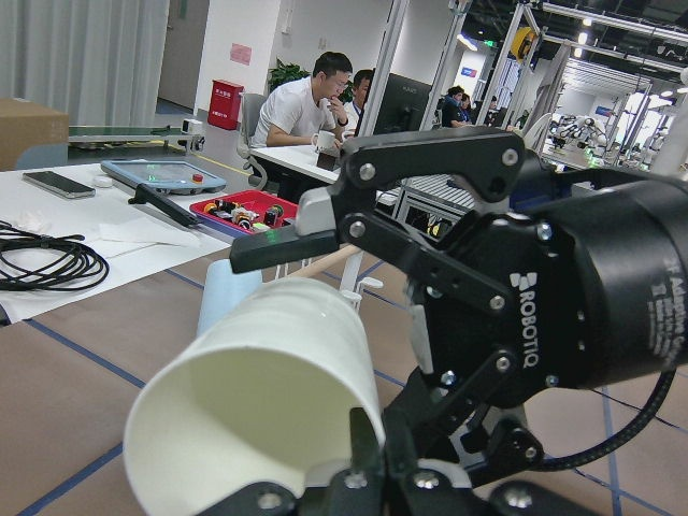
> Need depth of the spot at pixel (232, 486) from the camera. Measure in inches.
7.1 inches
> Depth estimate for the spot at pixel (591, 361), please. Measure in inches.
6.9 inches
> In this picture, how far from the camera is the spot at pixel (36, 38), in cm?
332.1 centimetres
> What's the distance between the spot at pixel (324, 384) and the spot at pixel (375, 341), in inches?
23.3 inches
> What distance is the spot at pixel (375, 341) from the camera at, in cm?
79.0 centimetres
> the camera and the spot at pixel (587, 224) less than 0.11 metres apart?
no
